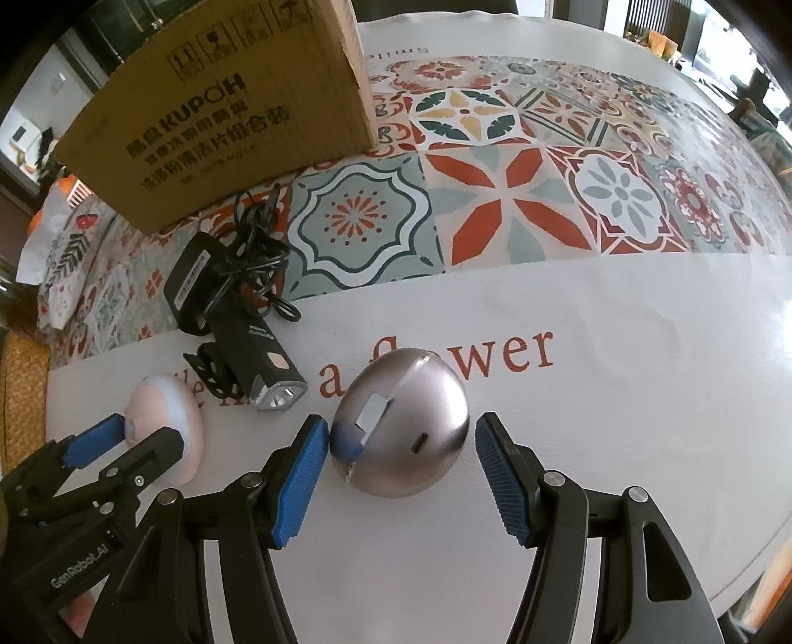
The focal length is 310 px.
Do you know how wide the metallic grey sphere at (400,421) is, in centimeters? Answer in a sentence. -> The metallic grey sphere at (400,421) is roughly 5 centimeters across.
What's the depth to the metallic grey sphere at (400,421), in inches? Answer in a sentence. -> The depth of the metallic grey sphere at (400,421) is 4 inches.
